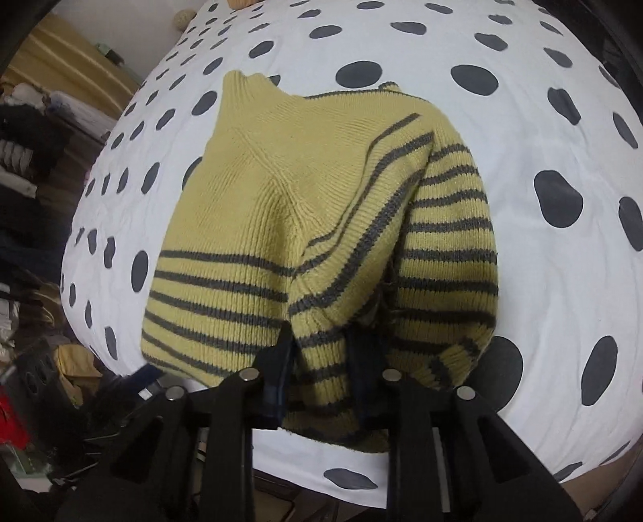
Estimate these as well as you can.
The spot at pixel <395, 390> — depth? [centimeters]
Depth: 6.9cm.
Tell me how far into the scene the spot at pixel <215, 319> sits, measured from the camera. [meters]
Around 0.134m.
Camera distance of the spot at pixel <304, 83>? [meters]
Depth: 0.252m.
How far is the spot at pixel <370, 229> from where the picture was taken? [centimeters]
Close to 11.5cm.
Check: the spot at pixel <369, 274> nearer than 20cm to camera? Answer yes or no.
yes
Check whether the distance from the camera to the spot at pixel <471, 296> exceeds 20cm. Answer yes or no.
no
